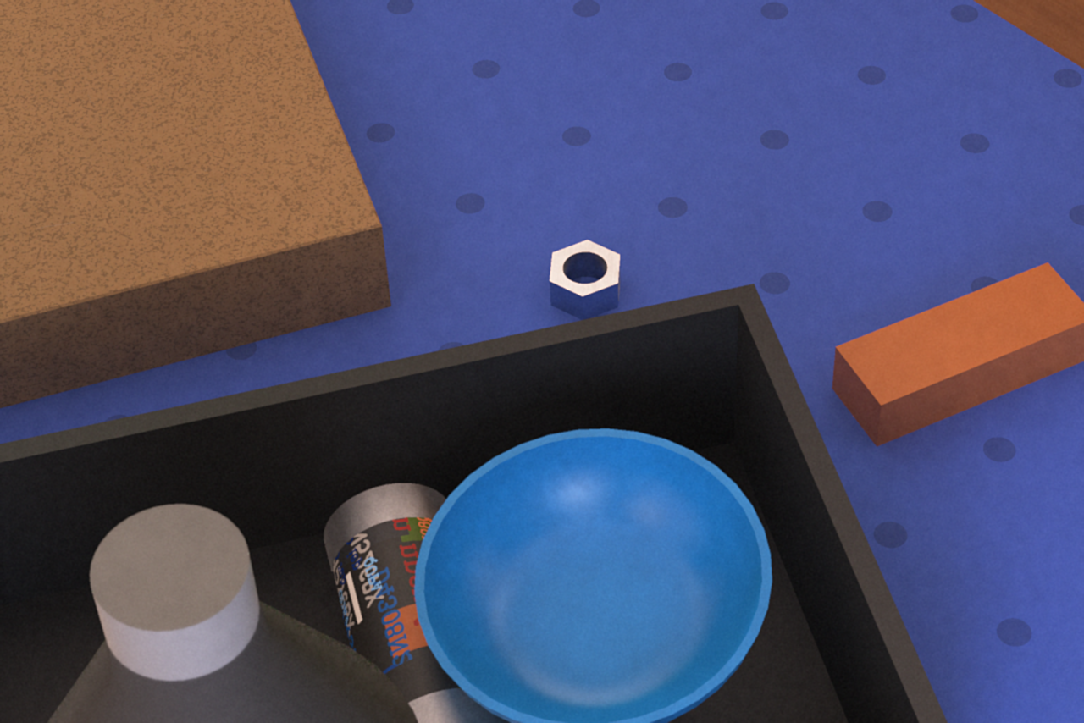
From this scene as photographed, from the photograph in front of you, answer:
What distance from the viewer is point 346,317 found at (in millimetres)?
928

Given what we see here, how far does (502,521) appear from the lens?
79.5 cm

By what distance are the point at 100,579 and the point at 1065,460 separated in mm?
491

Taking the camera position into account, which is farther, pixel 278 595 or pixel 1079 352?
pixel 1079 352

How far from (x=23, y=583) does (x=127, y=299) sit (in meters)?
0.113

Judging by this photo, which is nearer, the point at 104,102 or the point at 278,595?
the point at 278,595

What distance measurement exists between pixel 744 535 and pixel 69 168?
1.028 ft

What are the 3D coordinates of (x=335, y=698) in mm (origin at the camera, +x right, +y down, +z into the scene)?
(-42, 68, 496)

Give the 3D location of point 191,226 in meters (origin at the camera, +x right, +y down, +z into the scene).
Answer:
(-0.129, -0.050, 0.902)

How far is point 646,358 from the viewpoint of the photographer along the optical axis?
2.732ft

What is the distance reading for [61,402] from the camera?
90.6 cm

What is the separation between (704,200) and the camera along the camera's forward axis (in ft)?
3.167

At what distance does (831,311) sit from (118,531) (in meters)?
0.496

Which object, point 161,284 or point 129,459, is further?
point 161,284

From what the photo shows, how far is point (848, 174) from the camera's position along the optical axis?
97.2 cm

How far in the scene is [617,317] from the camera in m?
0.822

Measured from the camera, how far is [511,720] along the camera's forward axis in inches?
28.86
